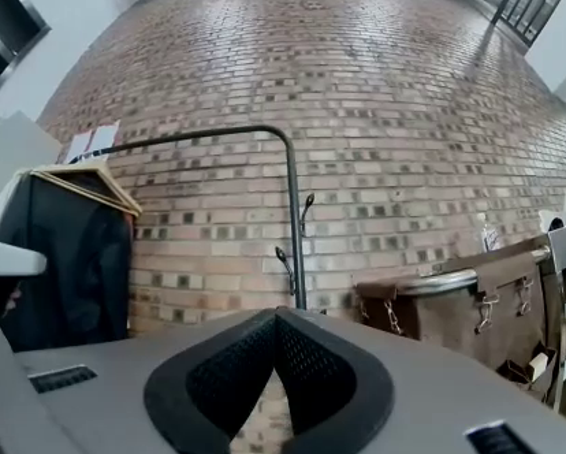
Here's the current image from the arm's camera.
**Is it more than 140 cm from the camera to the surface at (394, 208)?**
no

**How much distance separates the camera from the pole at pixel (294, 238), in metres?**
0.500 m

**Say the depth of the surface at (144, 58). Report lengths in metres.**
1.144 m

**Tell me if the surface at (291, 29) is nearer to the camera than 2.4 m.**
yes

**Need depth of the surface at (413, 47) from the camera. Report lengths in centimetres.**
104.2 cm

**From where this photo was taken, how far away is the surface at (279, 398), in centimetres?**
59.6 cm

